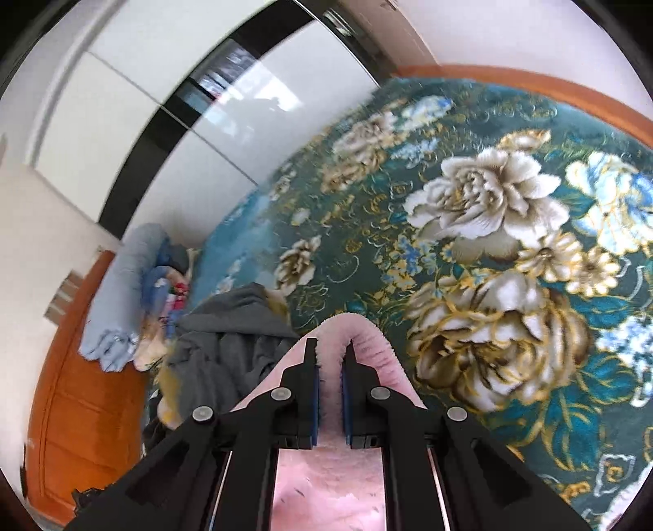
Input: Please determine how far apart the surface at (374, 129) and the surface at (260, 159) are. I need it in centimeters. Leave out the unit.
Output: 90.4
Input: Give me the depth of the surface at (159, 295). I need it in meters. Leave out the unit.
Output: 0.990
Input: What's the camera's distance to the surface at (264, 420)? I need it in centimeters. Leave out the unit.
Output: 6.6
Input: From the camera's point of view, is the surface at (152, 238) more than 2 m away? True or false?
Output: false
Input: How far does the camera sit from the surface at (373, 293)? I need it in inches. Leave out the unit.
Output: 15.1
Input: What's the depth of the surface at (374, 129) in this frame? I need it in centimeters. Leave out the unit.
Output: 70.5
